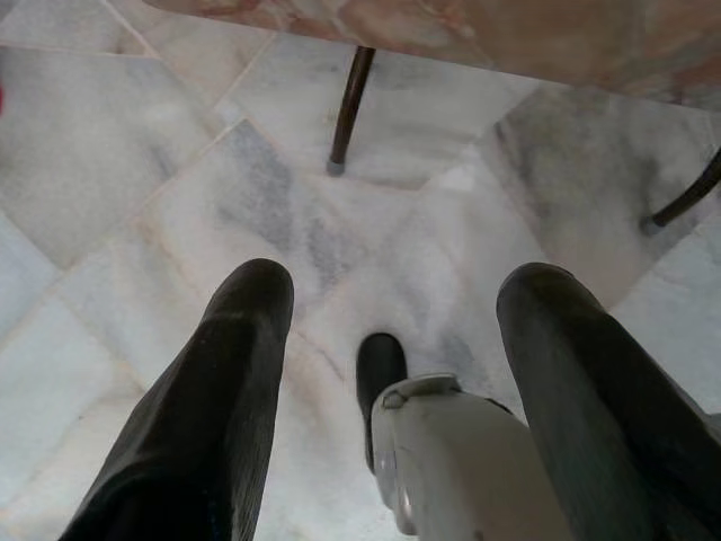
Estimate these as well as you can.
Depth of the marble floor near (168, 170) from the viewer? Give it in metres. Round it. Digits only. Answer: 0.64
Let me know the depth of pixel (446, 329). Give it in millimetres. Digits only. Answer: 643
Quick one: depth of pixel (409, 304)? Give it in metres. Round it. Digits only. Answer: 0.64
